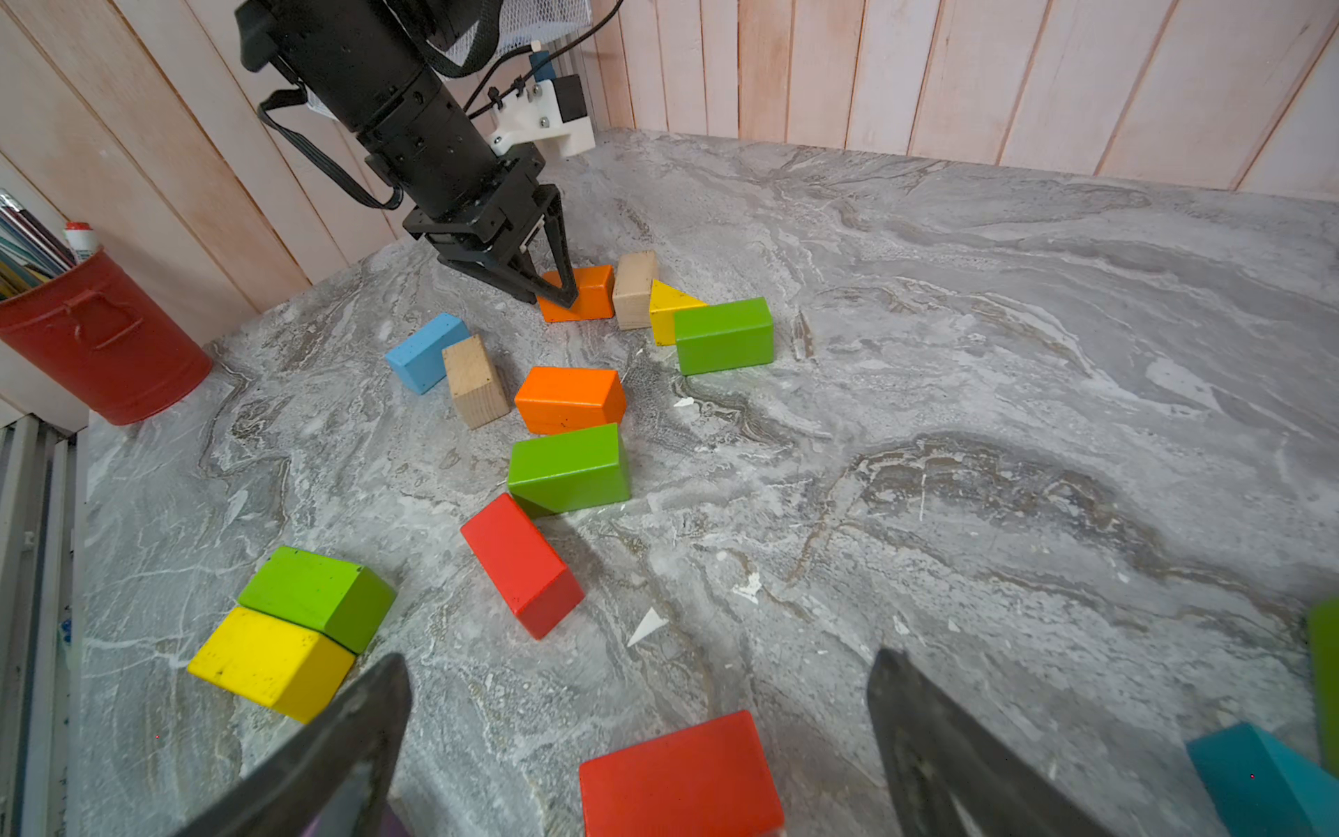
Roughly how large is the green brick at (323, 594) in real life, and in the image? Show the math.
Physical size ≈ 6.7 cm
Opposite edges: (260, 568), (382, 619)
Apparent size = sqrt((382 - 260)^2 + (619 - 568)^2) = 132 px
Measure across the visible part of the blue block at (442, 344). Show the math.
Physical size ≈ 6.0 cm
Opposite edges: (399, 377), (466, 327)
Apparent size = sqrt((466 - 399)^2 + (377 - 327)^2) = 84 px
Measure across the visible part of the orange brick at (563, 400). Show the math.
Physical size ≈ 6.7 cm
Opposite edges: (515, 400), (625, 400)
Apparent size = 625 - 515 = 110 px
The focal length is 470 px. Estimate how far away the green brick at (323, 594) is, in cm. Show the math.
Depth = focal length * physical size / apparent size = 470 * 6.7 / 132 = 23.9 cm
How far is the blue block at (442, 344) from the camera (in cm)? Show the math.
Depth = focal length * physical size / apparent size = 470 * 6.0 / 84 = 33.6 cm
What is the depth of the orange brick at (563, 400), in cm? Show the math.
Depth = focal length * physical size / apparent size = 470 * 6.7 / 110 = 28.6 cm
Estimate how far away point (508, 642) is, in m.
0.22
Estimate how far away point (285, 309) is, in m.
0.51
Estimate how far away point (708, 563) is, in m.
0.22
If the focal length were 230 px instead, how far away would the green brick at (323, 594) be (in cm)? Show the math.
Depth = focal length * physical size / apparent size = 230 * 6.7 / 132 = 11.7 cm
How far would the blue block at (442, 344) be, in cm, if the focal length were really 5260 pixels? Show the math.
Depth = focal length * physical size / apparent size = 5260 * 6.0 / 84 = 375.7 cm
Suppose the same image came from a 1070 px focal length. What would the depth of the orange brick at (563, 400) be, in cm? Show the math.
Depth = focal length * physical size / apparent size = 1070 * 6.7 / 110 = 65.2 cm
